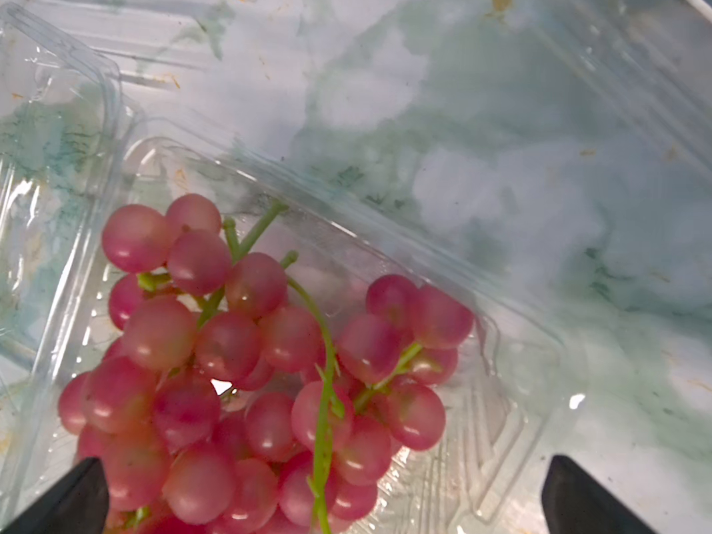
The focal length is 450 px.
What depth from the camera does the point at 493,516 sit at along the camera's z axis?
16.3 cm

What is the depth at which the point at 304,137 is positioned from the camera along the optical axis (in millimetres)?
163

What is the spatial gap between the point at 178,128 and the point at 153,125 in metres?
0.013

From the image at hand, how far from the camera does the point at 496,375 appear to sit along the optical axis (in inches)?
6.17

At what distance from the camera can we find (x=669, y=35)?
0.133 m

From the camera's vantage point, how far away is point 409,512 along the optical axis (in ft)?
0.557

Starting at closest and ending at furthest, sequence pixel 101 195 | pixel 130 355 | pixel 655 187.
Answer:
pixel 130 355 → pixel 655 187 → pixel 101 195

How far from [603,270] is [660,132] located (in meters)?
0.041

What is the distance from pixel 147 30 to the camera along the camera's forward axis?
0.174 meters

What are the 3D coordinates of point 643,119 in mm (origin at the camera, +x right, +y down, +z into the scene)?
(83, -41, 137)

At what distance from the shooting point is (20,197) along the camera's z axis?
203 mm

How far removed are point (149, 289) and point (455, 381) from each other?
0.341ft

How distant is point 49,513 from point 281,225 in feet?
0.359

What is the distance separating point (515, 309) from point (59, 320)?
0.661ft

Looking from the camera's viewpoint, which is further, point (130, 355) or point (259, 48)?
point (259, 48)

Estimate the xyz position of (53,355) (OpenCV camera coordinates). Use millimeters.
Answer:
(-148, 40, 208)

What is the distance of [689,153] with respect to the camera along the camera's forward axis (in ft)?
0.445

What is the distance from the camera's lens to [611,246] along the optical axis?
0.144 meters

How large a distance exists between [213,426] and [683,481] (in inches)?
5.44

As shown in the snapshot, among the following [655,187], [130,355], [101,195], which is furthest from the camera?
[101,195]

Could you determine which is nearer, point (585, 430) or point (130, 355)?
point (130, 355)

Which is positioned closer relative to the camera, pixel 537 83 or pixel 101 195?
pixel 537 83

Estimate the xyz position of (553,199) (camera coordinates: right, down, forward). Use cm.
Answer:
(6.1, -2.1, 14.6)
